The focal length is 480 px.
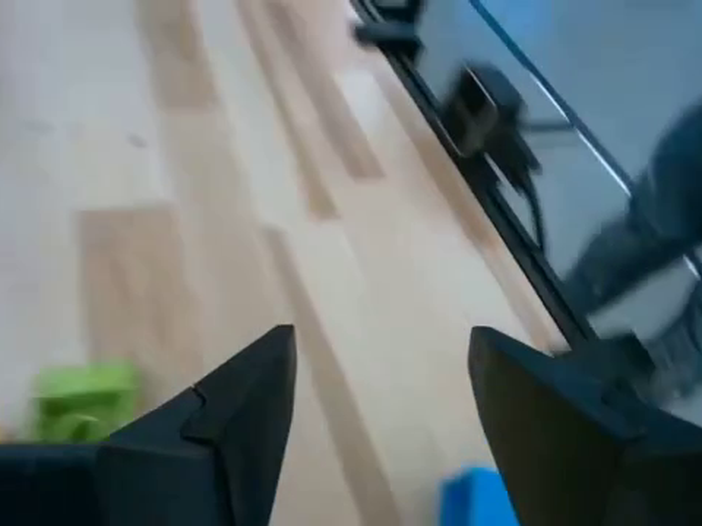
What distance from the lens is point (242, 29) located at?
0.36m

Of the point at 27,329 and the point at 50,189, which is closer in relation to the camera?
the point at 27,329

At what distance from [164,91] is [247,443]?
0.29m

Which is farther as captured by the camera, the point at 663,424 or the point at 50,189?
the point at 50,189

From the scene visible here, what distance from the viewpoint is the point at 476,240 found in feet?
0.94

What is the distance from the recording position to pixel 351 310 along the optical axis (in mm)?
238

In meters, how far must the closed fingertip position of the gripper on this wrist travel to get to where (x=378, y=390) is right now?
0.11

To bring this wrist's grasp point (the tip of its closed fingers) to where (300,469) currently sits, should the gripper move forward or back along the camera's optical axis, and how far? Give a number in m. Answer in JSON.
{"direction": "forward", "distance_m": 0.079}

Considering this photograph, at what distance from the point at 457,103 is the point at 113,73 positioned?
223 mm

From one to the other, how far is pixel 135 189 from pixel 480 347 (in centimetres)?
21.7

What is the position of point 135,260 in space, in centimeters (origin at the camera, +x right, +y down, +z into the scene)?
(-10.4, -0.1, 22.7)

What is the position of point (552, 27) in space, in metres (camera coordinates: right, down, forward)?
(0.914, -1.073, 2.153)

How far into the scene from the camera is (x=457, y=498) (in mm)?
179

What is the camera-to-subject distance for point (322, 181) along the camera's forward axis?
0.29 meters

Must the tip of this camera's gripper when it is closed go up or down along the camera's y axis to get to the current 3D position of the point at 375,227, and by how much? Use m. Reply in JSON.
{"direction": "up", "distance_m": 0.041}

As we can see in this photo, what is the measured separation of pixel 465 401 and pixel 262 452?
6.49 inches

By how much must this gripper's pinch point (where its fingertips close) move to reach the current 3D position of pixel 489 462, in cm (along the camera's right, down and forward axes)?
(5.2, 6.8, 9.8)

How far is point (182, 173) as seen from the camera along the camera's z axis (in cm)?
26.6

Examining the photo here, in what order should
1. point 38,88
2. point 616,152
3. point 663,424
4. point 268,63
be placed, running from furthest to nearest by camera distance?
point 616,152 > point 268,63 > point 38,88 > point 663,424

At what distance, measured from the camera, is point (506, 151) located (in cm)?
29.2

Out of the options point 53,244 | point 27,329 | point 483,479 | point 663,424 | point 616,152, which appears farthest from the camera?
point 616,152

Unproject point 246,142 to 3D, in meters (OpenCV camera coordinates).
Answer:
(-0.064, -0.074, 0.291)

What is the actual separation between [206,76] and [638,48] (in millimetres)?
2058

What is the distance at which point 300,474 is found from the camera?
0.616 feet

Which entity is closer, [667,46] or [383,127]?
[383,127]

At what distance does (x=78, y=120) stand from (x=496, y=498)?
287mm

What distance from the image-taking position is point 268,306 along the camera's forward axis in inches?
9.02
